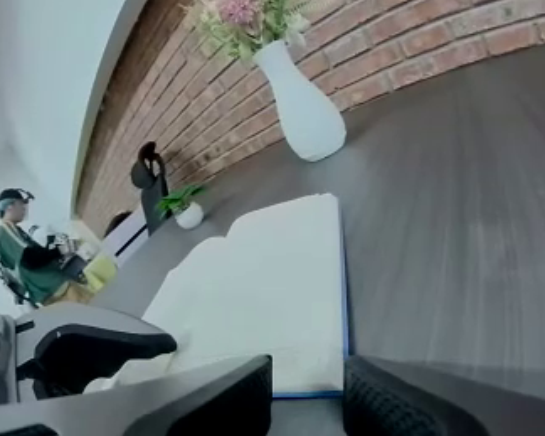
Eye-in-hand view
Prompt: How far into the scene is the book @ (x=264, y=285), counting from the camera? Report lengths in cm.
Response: 18.8 cm

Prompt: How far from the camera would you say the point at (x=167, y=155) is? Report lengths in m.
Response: 1.251 m

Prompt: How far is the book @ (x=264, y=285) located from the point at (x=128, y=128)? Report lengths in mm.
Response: 1446 mm

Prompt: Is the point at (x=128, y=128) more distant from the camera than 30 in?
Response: yes

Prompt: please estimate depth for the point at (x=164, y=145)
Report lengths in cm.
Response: 121.5 cm

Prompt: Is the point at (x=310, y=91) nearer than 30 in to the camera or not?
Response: yes

